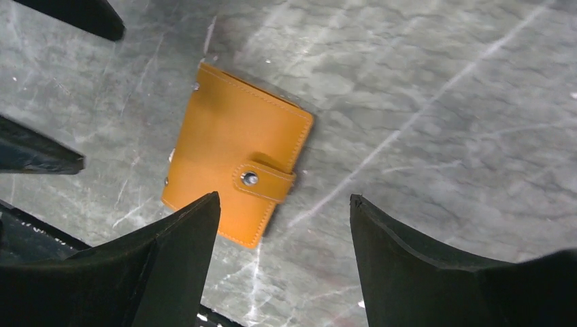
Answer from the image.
Query: How far would my fingertips travel in a straight line to get to the card holder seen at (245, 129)?
Result: approx. 6.1 centimetres
